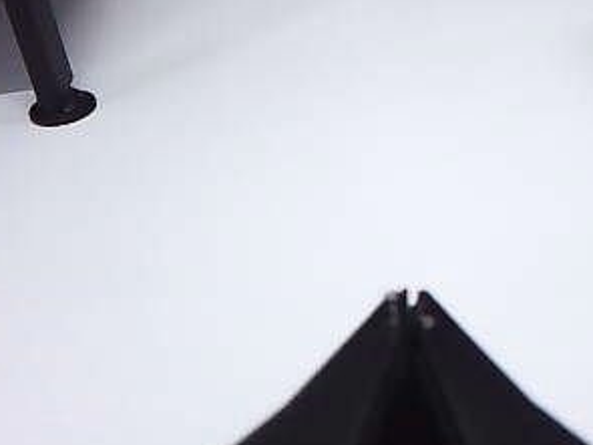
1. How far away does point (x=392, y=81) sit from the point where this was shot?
~0.412 meters
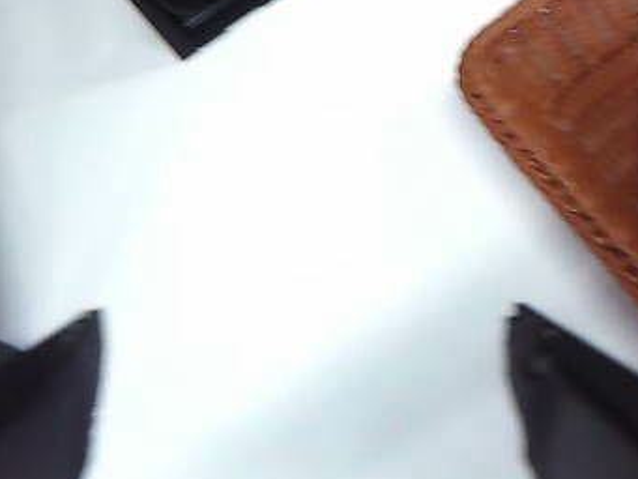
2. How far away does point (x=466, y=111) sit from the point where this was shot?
~0.518 meters
